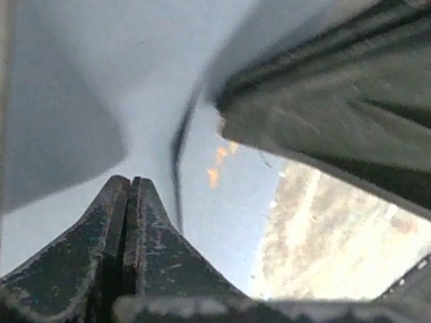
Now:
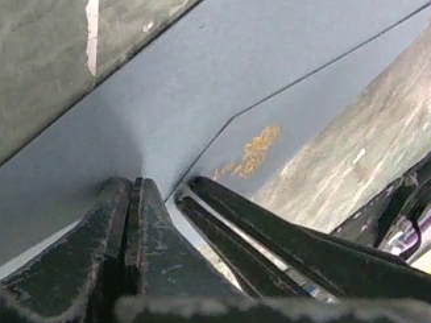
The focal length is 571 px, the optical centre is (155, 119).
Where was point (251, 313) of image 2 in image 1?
on the gripper
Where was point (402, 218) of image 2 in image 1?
out of view
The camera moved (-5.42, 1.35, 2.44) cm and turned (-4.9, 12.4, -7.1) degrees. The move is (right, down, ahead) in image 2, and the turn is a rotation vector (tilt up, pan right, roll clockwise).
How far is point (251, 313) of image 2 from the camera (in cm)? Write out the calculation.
Match in image 1: it moves with the camera, so can't triangulate
Estimated depth ≈ 3.4 cm
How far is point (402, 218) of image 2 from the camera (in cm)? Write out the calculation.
Match in image 1: out of view, so can't triangulate
Estimated depth ≈ 42.7 cm
